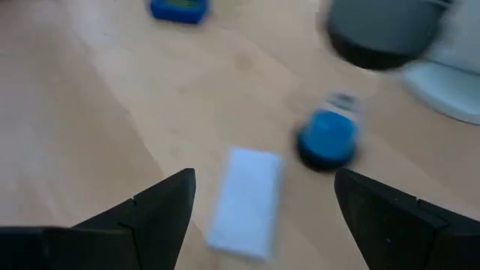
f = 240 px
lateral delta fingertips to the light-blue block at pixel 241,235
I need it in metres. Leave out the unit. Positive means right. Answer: -0.011
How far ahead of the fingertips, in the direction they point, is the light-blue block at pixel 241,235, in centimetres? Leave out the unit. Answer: 0.8
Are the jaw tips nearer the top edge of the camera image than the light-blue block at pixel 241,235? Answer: yes
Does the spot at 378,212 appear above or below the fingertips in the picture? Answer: below
